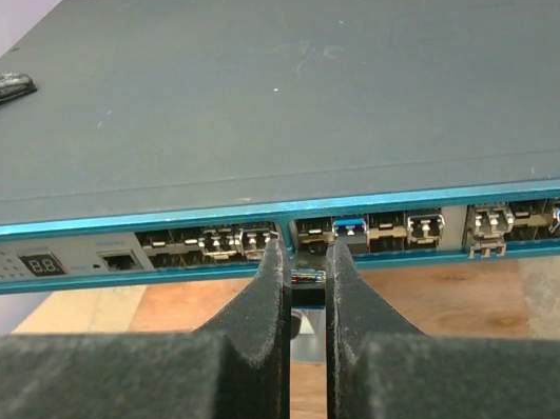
### What's the depth to pixel (x=300, y=26)?
a: 0.74 meters
b: 0.29 meters
c: 0.47 meters
b

### How long would a straight line from pixel (x=300, y=26) to pixel (x=168, y=225) be?
a: 0.04 meters
b: 0.36 meters
c: 0.17 meters
d: 0.09 meters
c

### Which one is closer to the lens, pixel (x=168, y=225) or pixel (x=136, y=18), in this image?
a: pixel (x=168, y=225)
b: pixel (x=136, y=18)
a

### How far off is pixel (x=413, y=3) from pixel (x=362, y=239)?
a: 0.13 meters
b: 0.20 meters
c: 0.29 meters
b

### camera to pixel (x=225, y=290) distance pls
a: 0.38 meters
b: 0.55 meters
c: 0.81 meters
b

### Distance of pixel (x=362, y=239) from the lens?
a: 0.17 meters
b: 0.08 meters
c: 0.12 meters
a

### Could you estimate how far pixel (x=418, y=178) is from the camera?
a: 0.10 meters
b: 0.17 meters
c: 0.31 meters
b

